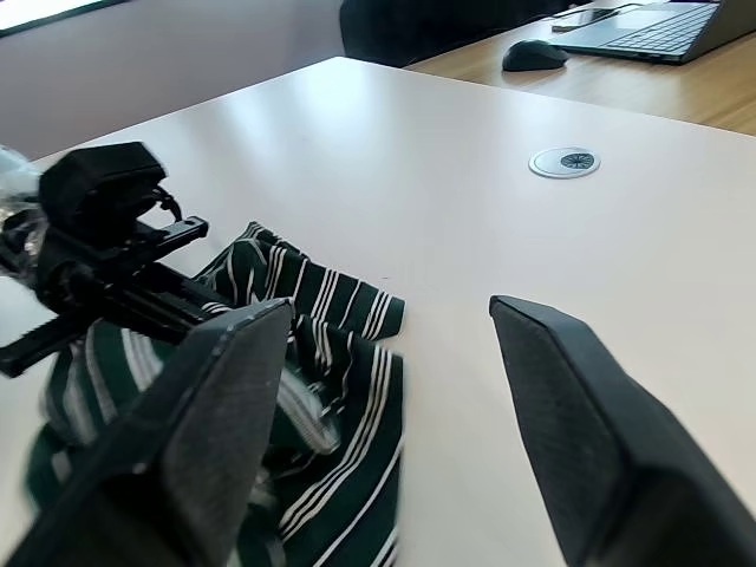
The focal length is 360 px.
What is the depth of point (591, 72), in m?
0.506
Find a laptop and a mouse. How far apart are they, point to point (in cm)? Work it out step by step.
Laptop: at (663, 27), depth: about 57.4 cm
Mouse: at (534, 53), depth: about 55.3 cm
Gap across the image: about 23.6 cm
Depth gap = 57.4 - 55.3 = 2.1 cm
Straight-line distance = sqrt(gap across the image^2 + depth gap^2) = sqrt(23.6^2 + 2.1^2) = 23.7 cm
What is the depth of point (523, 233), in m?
0.274
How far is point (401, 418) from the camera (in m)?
0.183
